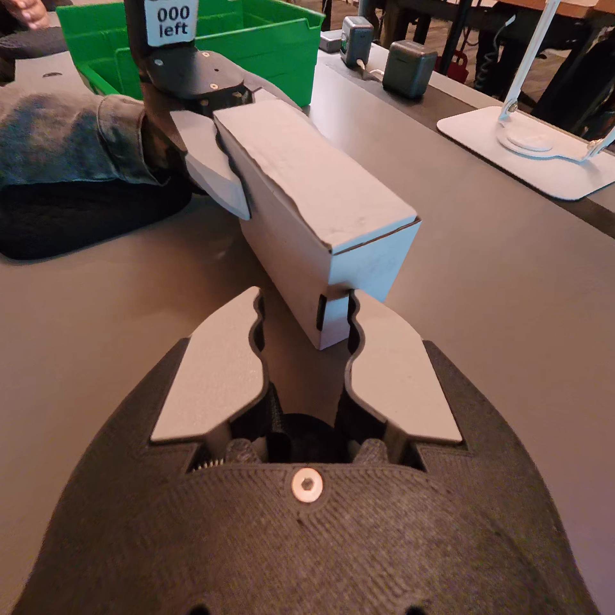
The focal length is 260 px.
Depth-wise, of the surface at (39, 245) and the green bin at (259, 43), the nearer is the surface at (39, 245).
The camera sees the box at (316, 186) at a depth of 0.13 m.
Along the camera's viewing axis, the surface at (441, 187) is 0.32 m out.
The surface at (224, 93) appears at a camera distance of 0.20 m.
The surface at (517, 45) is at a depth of 1.35 m.
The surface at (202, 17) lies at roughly 0.43 m from the camera.
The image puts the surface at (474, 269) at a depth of 0.25 m.
